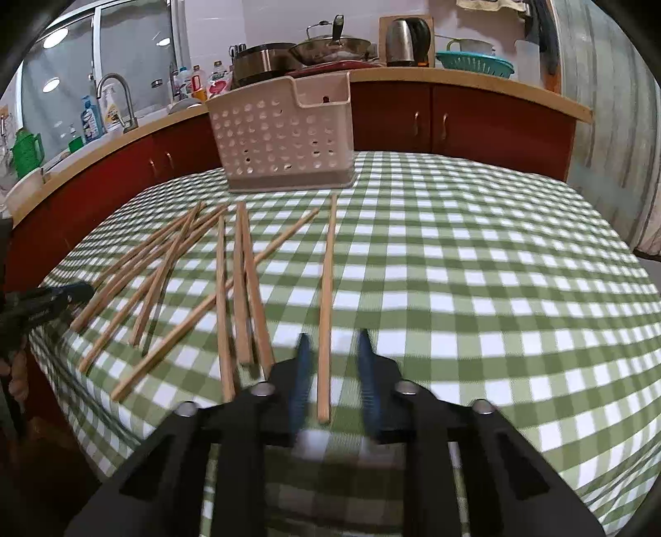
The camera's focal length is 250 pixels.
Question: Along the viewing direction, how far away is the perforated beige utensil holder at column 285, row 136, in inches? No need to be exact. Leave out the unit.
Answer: 10

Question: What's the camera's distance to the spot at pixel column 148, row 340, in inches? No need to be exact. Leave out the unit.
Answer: 6

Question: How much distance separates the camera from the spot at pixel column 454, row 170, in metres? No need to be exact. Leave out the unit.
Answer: 0.33

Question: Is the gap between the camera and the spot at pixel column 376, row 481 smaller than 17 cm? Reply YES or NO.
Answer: YES

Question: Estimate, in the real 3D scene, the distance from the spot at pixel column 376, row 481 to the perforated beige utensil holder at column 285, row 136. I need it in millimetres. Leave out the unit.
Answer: 318

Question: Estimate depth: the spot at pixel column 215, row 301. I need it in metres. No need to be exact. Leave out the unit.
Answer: 0.16

